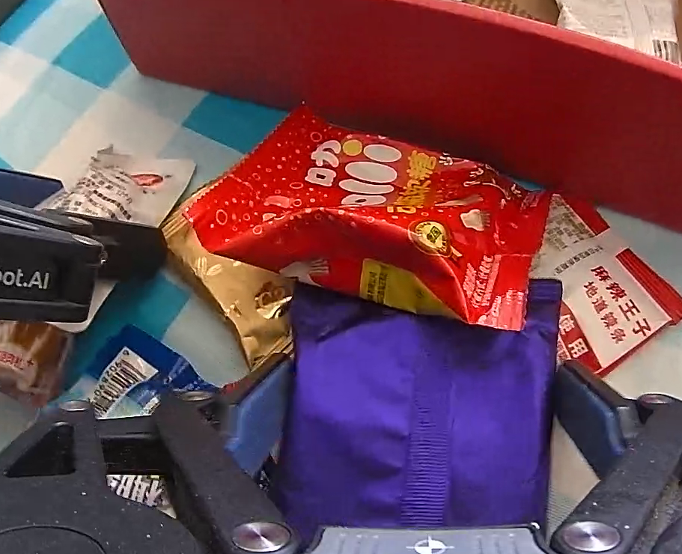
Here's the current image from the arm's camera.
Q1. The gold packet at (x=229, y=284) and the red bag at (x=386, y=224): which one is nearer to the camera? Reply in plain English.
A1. The red bag is closer.

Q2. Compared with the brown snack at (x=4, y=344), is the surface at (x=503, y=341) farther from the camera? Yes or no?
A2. No.

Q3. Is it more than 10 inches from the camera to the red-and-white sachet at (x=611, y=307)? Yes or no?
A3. No.

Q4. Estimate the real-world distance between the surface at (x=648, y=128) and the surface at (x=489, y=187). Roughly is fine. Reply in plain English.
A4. approx 2 inches

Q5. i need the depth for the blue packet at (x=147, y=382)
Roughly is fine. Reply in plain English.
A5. 7 inches.

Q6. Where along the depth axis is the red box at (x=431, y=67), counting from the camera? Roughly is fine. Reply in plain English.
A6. That's 6 inches.

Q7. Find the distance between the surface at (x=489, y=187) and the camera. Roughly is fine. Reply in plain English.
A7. Maybe 7 inches.

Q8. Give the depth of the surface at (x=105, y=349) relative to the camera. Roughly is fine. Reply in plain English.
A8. Maybe 7 inches.

